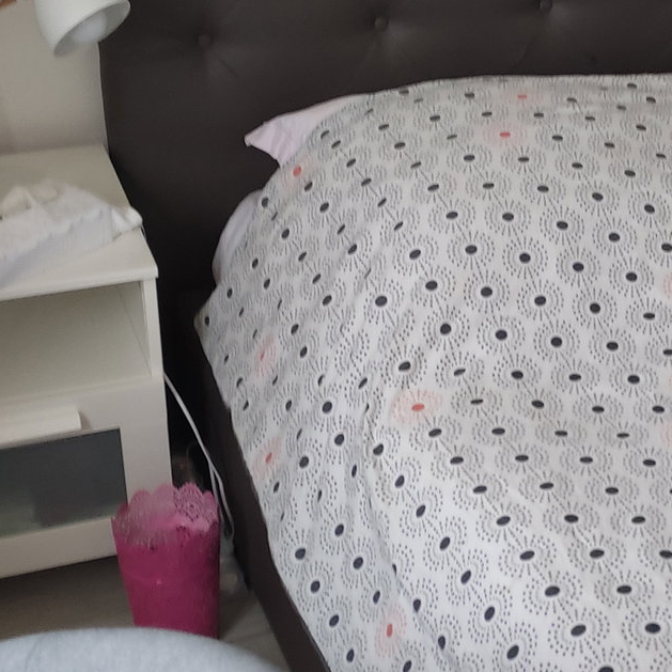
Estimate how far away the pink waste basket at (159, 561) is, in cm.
239.0
